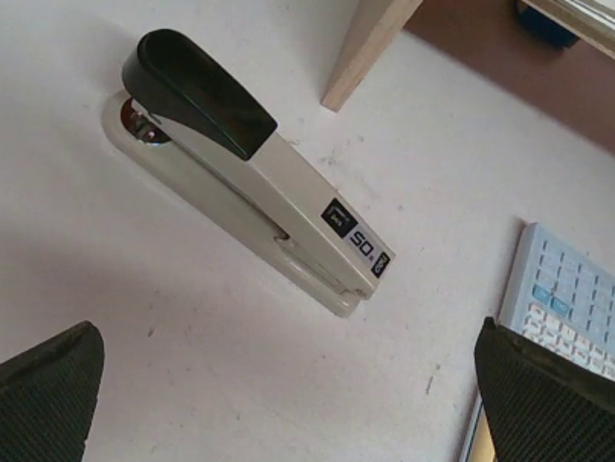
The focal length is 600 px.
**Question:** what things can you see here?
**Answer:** there's a stapler, part of a light blue and white gadget with rows of buttons, a piece of wood, and two dark gripper fingers on a pale surface.

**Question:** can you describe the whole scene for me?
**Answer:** a beige and black stapler lies diagonally on a pale, slightly marked surface. a light blue and white device with lots of buttons pokes in from the right, and a wooden piece comes in from the top. two dark, ridged gripper fingers show at the lower left and right.

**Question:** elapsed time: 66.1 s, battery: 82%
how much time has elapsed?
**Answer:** 66.1 s have elapsed.

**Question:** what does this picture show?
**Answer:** it shows a beige stapler with a black cap lying on a whitish surface, seen from above between two gripper fingers.

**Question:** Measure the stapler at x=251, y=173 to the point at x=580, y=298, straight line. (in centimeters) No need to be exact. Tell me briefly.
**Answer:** Roughly 21 centimeters.

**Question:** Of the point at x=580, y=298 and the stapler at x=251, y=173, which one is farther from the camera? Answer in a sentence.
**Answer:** My answer is the point at x=580, y=298.

